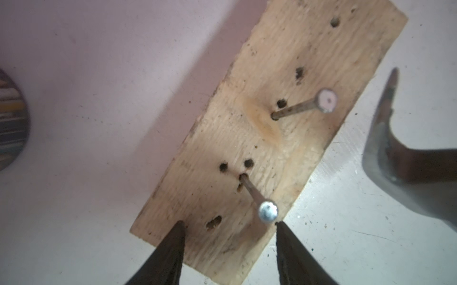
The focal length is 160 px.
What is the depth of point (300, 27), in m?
0.097
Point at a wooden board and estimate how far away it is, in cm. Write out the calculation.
Pixel: (294, 40)
Edge pixels: (216, 89), (322, 155)
Apparent size = sqrt((322 - 216)**2 + (155 - 89)**2) = 125 px
Real size ~ 7.8 cm
Distance = focal length * real size / apparent size = 160 * 7.8 / 125 = 10.0 cm
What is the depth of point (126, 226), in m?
0.133
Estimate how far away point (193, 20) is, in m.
0.125
